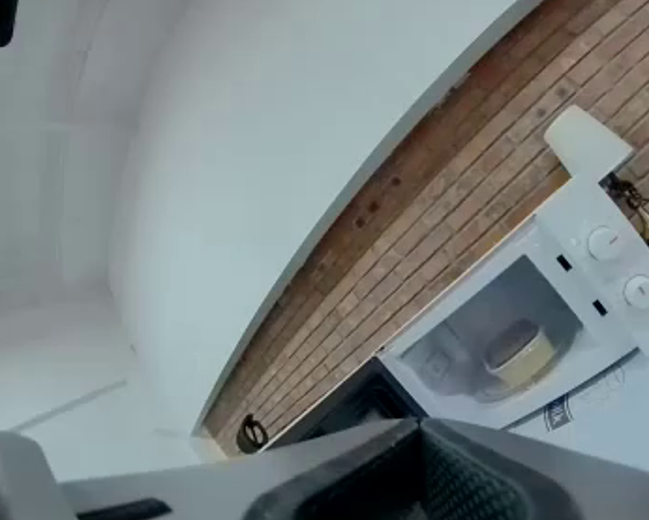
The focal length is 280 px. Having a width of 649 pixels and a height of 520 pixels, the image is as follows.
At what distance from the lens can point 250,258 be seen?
116.5 cm

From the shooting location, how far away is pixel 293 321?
1.297 m

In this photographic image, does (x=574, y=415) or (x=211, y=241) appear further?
(x=211, y=241)

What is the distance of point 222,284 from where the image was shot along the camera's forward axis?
1.320m

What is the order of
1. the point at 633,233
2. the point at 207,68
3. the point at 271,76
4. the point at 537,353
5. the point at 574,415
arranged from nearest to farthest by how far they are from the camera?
the point at 633,233
the point at 574,415
the point at 537,353
the point at 271,76
the point at 207,68

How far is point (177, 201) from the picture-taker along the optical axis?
1.479 meters

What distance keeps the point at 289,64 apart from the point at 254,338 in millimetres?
1245

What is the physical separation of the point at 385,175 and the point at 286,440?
81.3 centimetres

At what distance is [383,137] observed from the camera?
75.4cm

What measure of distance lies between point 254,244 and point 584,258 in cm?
106.6

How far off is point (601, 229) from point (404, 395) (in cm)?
38.4

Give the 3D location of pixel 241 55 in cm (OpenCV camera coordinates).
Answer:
(-38.8, -83.1, 108.7)

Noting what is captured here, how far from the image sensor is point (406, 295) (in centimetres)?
92.2

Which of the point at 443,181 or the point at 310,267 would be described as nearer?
the point at 443,181

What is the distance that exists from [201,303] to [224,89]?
990 mm

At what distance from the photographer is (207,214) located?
1309mm

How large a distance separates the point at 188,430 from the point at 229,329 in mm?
1502

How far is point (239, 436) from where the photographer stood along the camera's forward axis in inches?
54.13

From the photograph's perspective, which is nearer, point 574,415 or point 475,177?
point 574,415

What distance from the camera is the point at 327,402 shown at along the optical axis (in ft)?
1.224

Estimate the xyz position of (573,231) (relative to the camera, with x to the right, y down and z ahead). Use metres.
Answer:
(0.275, -0.039, 0.239)

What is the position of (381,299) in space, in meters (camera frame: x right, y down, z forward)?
(0.199, 0.140, 0.988)

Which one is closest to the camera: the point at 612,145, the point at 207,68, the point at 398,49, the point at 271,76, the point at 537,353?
the point at 537,353
